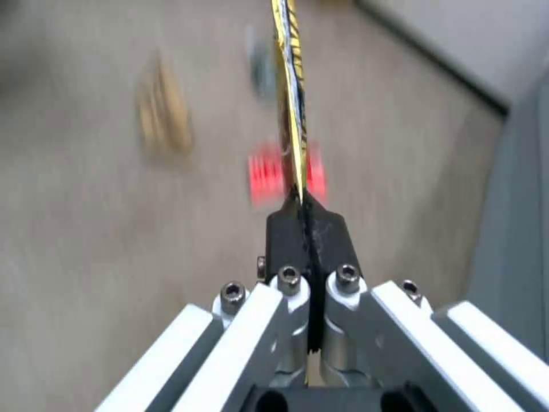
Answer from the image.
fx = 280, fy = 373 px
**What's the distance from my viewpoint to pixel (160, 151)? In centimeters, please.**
48.3

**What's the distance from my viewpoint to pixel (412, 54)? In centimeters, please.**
130.0

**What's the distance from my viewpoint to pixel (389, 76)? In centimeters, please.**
105.5

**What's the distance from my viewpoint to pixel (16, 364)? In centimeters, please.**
28.0

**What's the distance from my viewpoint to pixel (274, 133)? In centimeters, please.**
63.0

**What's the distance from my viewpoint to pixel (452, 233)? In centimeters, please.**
64.5

